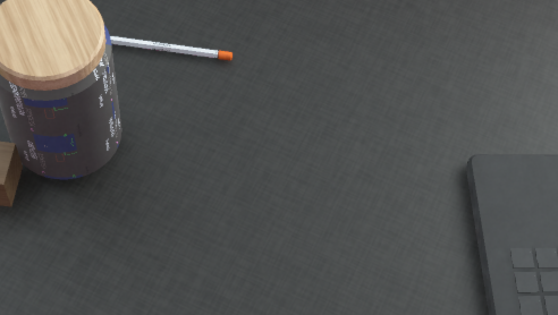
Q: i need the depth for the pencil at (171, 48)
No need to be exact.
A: Approx. 31in
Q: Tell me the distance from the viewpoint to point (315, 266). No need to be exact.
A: Approx. 28in
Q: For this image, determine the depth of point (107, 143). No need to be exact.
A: Approx. 28in
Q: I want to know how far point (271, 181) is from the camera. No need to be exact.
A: Approx. 29in
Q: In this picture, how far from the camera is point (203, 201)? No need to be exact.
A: Approx. 29in
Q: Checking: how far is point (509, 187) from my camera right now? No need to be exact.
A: Approx. 29in
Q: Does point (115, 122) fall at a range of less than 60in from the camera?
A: Yes
